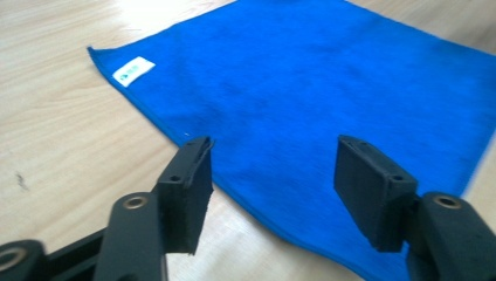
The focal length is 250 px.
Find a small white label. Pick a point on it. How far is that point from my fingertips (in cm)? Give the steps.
Where the fingertips would meet: pixel (271, 155), depth ≈ 11.2 cm
Small white label: pixel (135, 70), depth ≈ 23.1 cm
Ahead = object depth - fingertip depth = 23.1 - 11.2 = 11.9 cm
Right of the fingertips ≈ -11.3 cm
Down from the fingertips ≈ -7.0 cm
Total distance = √(ahead² + right² + down²) = √(11.9² + (-11.3)² + (-7.0)²) = 17.8 cm
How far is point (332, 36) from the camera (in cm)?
27.7
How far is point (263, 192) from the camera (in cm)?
16.5
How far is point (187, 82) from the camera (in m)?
0.22
